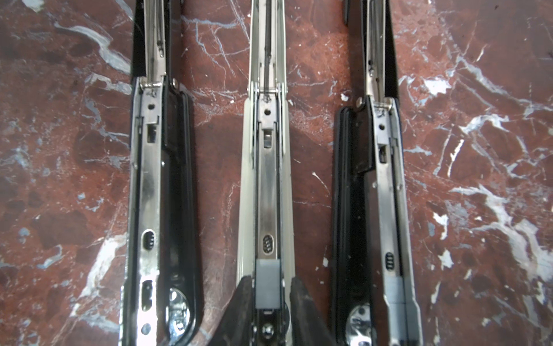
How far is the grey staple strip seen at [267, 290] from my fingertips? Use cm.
0.6 cm
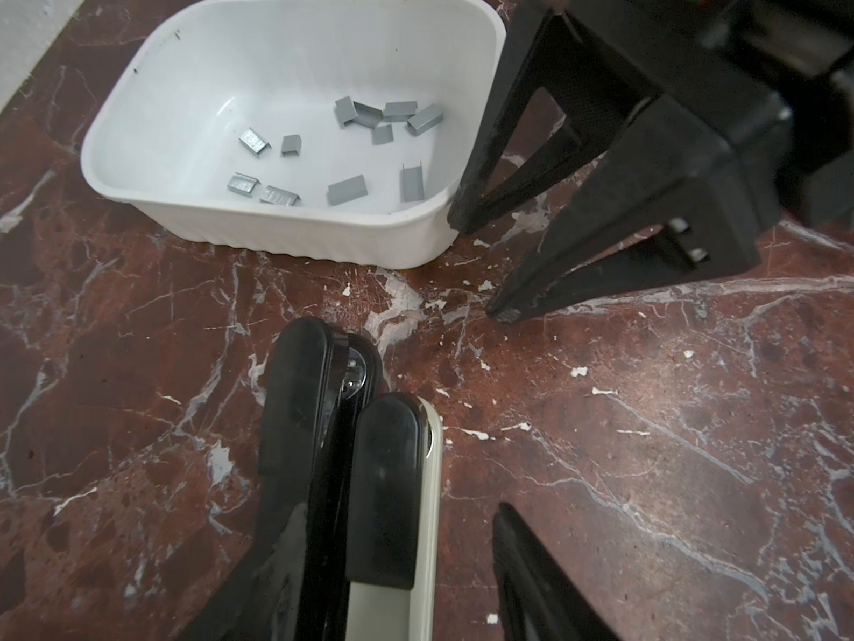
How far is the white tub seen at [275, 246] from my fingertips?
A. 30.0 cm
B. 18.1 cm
B. 18.1 cm
